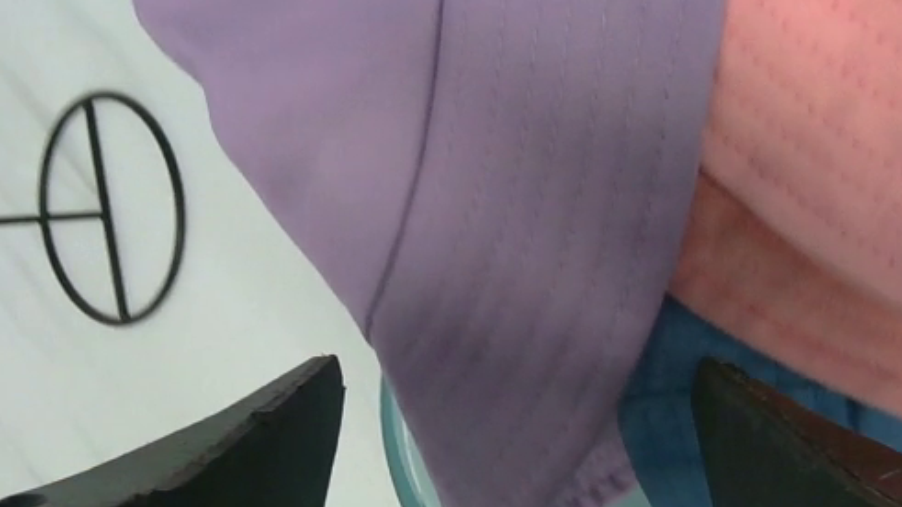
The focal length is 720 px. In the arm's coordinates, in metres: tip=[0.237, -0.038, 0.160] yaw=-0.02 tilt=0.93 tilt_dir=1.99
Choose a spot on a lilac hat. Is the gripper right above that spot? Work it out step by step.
Lilac hat: at (451, 50)
Spot straight below the gripper: (517, 376)
Offset right in the image ≈ -0.005 m
Offset up in the image ≈ 0.064 m
Image right, in the arm's axes = (cos(yaw), sin(yaw)) = (cos(-0.02), sin(-0.02)) = (1.000, -0.020)
Image up, in the arm's axes = (-sin(yaw), cos(yaw)) = (0.020, 1.000)
Move = offset right * image right + offset up * image up = -0.005 * (1.000, -0.020) + 0.064 * (0.020, 1.000) = (-0.004, 0.064) m
Target = tip + move = (0.237, -0.038) + (-0.004, 0.064) = (0.233, 0.026) m
Length of the move = sqrt((-0.004)^2 + 0.064^2) = 0.064 m
Lined up (within 0.02 m)? 0.064 >= 0.02, so no
